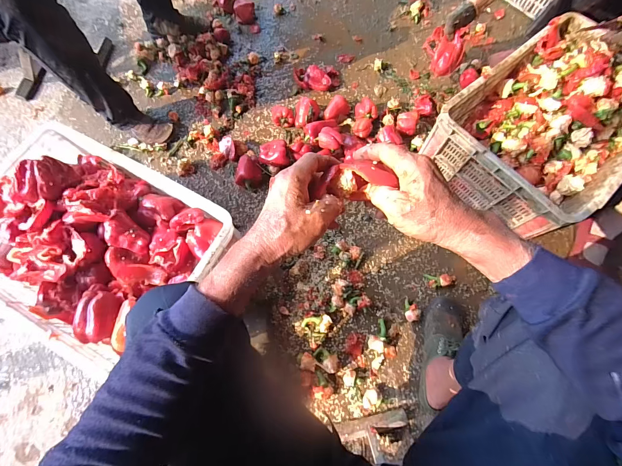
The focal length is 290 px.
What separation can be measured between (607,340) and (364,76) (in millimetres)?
973

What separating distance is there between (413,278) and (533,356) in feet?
1.56

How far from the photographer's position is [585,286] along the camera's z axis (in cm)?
25.7

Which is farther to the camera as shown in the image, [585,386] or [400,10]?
[400,10]

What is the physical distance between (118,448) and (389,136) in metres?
0.87

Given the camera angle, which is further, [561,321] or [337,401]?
[337,401]

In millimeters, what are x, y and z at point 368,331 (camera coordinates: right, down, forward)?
(147, 252, 747)

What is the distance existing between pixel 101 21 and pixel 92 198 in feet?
2.95

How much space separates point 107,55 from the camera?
101.6cm

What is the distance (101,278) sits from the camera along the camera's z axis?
0.59 metres

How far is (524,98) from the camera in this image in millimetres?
699

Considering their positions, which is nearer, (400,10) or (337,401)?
(337,401)

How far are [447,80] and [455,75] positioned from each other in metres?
0.03

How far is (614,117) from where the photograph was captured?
2.157 ft

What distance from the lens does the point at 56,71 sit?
0.65m

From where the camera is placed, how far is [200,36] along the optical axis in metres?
1.01

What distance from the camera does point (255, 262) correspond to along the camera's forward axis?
0.930 ft

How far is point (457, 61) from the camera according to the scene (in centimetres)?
88.6

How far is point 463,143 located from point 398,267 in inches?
13.60

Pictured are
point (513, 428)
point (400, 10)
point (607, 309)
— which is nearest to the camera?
point (607, 309)

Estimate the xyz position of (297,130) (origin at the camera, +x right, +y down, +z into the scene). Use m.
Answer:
(-0.042, -0.328, 0.933)

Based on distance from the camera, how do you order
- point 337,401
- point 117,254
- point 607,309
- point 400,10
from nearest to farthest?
point 607,309 < point 117,254 < point 337,401 < point 400,10

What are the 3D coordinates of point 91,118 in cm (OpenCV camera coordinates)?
(-71.0, -37.0, 94.7)
